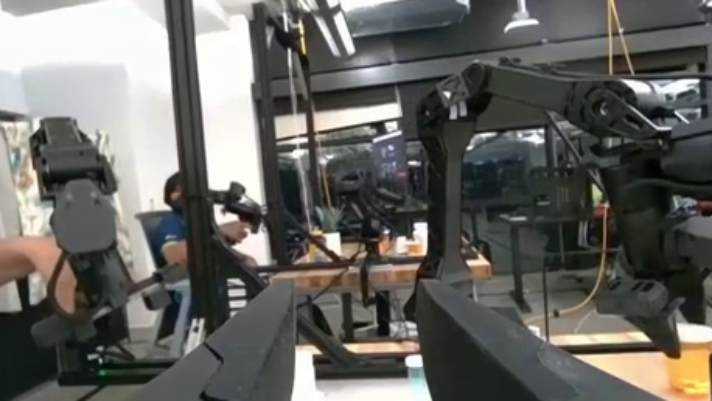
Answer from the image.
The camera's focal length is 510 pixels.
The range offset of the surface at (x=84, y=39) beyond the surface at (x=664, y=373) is 2.87 m.
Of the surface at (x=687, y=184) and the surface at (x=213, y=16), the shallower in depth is the surface at (x=687, y=184).
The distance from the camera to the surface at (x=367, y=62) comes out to 4.25 m.
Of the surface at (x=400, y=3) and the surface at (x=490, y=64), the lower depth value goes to the surface at (x=490, y=64).
